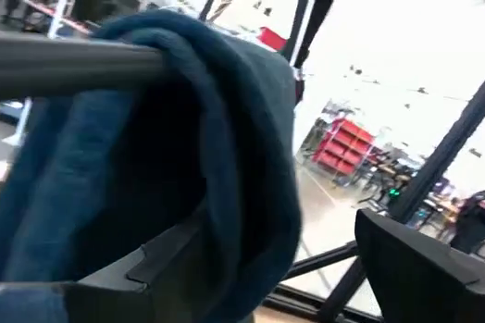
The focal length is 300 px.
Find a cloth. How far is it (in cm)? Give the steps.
Location: (143, 152)
Endpoints: (28, 136), (296, 196)
Span in the image = sqrt((296 - 28)**2 + (196 - 136)**2) = 275 px
Physical span ~ 8.5 cm
Depth = focal length * physical span / span in the image = 300 * 8.5 / 275 = 9.3 cm
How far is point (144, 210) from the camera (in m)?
0.108
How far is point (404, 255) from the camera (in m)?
0.076
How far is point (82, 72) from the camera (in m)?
0.063
